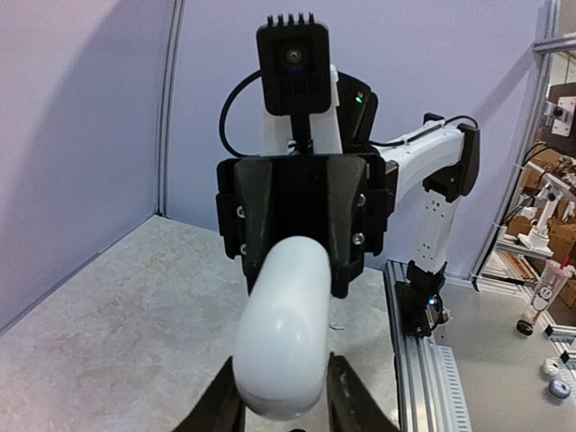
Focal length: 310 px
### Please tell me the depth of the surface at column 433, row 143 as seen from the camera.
Around 357 mm.

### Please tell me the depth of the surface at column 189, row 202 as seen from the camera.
Around 940 mm.

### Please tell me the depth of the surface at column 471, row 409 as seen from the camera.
Around 408 mm.

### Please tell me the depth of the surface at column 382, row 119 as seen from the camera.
Around 735 mm.

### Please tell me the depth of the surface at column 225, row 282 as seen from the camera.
Around 672 mm.

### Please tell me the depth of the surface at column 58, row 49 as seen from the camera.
Around 408 mm.

